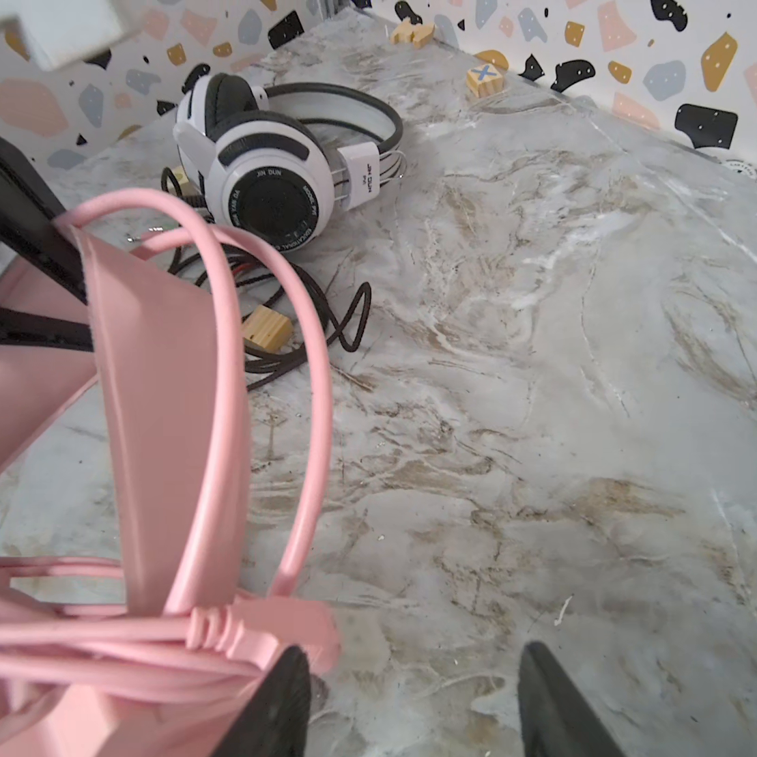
Query: In pixel coordinates with the origin at the top-left and y increasing downward, which has the larger y value: the white headset seen at (254,160) or the small wooden block seen at (268,328)?
Result: The small wooden block.
Query: In a re-render with exponential distance fog, which would show stronger contrast, the pink headset seen at (100,697) or the small wooden block seen at (268,328)?
Result: The pink headset.
Query: Taking leftward in the camera view as positive, is the sideways position of the small wooden block seen at (268,328) minus that of the gripper positive or negative?
Result: Positive.
Query: If the camera panned right, would the white headset seen at (254,160)'s distance from the centre of the view grow?
Result: Yes.
Query: If I poke the white headset seen at (254,160) on its right side, will it slide toward the centre of the photo?
Result: No.
Query: Would the camera flash's light be weaker by the time it reached the pink headset seen at (100,697) than at the white headset seen at (254,160)?
Result: No.
